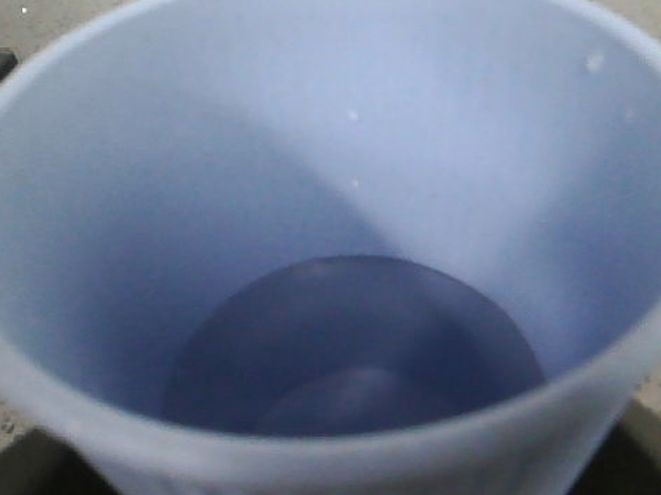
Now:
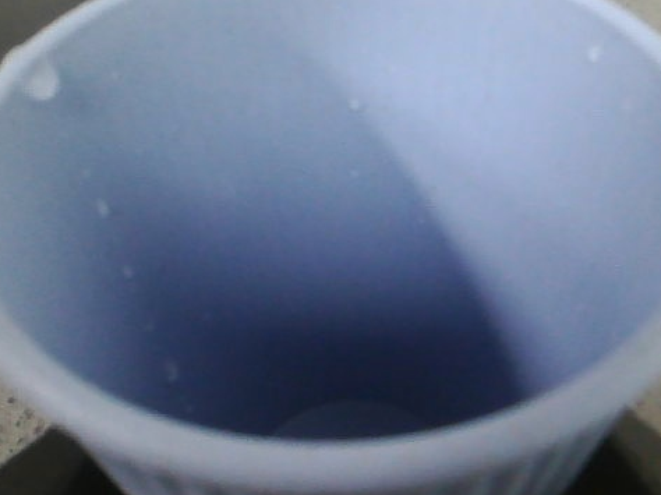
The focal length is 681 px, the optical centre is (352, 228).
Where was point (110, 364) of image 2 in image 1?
[97, 347]
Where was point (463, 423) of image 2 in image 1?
on the gripper
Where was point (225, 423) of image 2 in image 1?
on the gripper
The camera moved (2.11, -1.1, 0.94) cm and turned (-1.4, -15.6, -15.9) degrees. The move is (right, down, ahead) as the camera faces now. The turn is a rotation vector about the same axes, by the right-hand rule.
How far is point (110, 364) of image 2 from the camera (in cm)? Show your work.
Match in image 1: (97, 347)
Lens distortion: small
With the camera's turn undone = (97, 347) rotated by (1.4, 15.6, 15.9) degrees = (273, 278)
Parallax in x = 273 − 110 = 163 px
Pixels from centre = 273 − 352 = -79 px
Depth = (focal length × move right − pixels from centre × move ahead) ÷ parallax = (681 × 2.11 − (-79) × 0.94) ÷ 163 = (1436.91 − (-74.26)) ÷ 163 = 1511.17 ÷ 163 = 9.3 cm
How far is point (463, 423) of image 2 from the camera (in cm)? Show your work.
Match in image 1: it moves with the camera, so can't triangulate
Depth ≈ 9.9 cm
